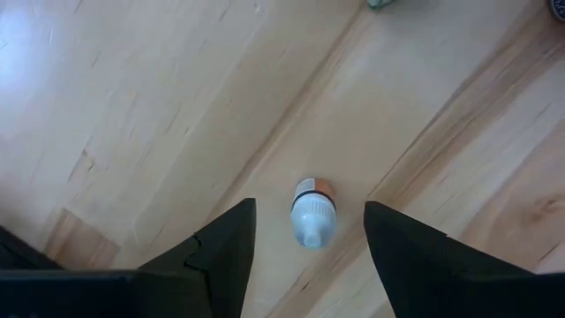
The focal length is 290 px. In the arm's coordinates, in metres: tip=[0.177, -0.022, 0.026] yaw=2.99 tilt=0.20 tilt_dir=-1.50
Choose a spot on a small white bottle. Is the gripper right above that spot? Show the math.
Small white bottle: pixel (312, 212)
Spot straight below the gripper: (311, 209)
Gap right in the image ~ 0.001 m
Gap up in the image ~ -0.001 m
Image right, in the arm's axes = (cos(yaw), sin(yaw)) = (cos(2.99), sin(2.99)) = (-0.989, 0.151)
Image up, in the arm's axes = (-sin(yaw), cos(yaw)) = (-0.151, -0.989)
Move = gap right * image right + gap up * image up = 0.001 * (-0.989, 0.151) + (-0.001) * (-0.151, -0.989) = (-0.001, 0.001) m
Target = tip + move = (0.177, -0.022) + (-0.001, 0.001) = (0.176, -0.021) m
Distance to move = sqrt((-0.001)**2 + 0.001**2) = 0.001 m
Lined up (within 0.02 m)? 0.001 < 0.02, so yes
